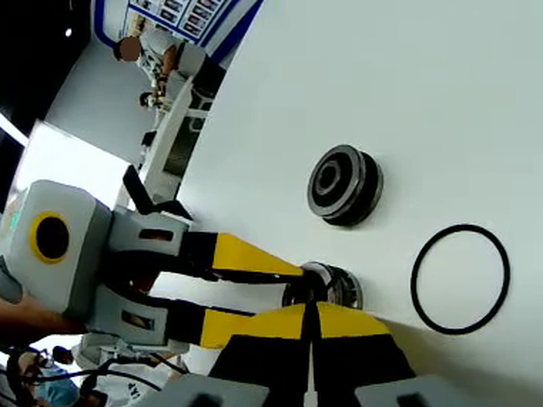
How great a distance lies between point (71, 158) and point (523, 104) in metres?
4.568

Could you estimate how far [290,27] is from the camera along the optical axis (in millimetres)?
397

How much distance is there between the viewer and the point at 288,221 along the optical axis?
0.217 m

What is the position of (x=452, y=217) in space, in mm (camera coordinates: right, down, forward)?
(74, 8, 109)

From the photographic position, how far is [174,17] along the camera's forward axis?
281.3 cm

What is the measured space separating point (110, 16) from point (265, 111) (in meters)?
4.026

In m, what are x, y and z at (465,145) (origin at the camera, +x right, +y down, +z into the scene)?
(0.085, -0.023, 0.111)

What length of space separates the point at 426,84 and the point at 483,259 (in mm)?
101

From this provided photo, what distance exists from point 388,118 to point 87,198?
7.30 inches

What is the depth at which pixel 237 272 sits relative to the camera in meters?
0.149

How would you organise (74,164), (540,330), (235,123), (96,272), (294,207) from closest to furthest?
1. (540,330)
2. (96,272)
3. (294,207)
4. (235,123)
5. (74,164)

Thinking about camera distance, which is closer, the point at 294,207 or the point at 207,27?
the point at 294,207

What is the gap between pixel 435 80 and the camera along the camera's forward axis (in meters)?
0.136

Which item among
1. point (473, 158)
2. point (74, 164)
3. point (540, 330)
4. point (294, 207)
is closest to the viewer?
point (540, 330)

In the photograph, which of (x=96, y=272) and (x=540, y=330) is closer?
(x=540, y=330)

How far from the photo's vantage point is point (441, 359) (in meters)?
0.092

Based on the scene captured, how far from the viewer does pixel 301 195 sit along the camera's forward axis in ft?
0.702

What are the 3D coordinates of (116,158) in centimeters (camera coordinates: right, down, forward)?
(-220.4, -55.5, 383.0)

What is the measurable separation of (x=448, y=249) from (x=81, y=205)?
0.190 meters

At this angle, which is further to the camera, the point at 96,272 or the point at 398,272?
the point at 96,272

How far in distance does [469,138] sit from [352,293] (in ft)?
0.294

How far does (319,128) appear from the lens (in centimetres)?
22.2

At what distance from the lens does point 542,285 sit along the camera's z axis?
0.221 ft
